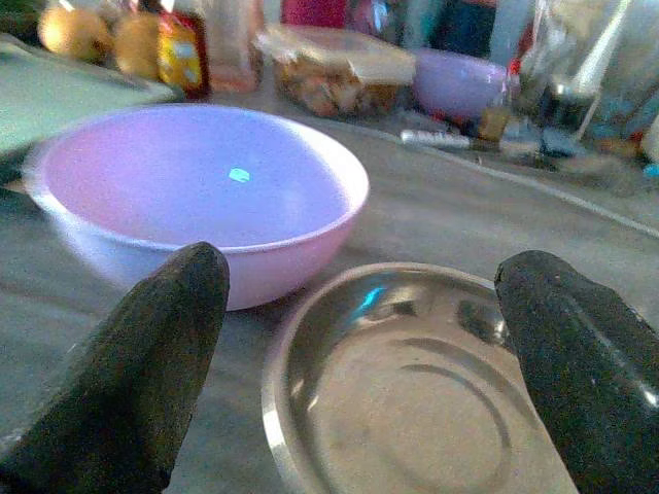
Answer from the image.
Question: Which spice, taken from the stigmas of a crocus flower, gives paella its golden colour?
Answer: Saffron

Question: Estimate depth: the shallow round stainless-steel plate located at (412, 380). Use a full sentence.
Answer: The camera depth at the shallow round stainless-steel plate located at (412, 380) is 17.6 centimetres.

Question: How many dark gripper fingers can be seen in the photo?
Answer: Two gripper fingers can be seen.

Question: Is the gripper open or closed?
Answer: The gripper is open.

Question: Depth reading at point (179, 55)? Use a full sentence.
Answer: In this image, the depth of point (179, 55) is roughly 40.2 centimetres.

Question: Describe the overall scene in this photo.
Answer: A gripper's two dark fingers reach over a grey tabletop, with a shiny round metal dish between them and a pale pinkish-purple bowl beside it. Behind them is a blurry clutter that includes a see-through container with a pale lid, another purple bowl and some round yellowish-brown items.

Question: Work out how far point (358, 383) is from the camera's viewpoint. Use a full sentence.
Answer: The distance from the camera to point (358, 383) is 17.1 centimetres.

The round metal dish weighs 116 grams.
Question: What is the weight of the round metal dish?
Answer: 116 grams

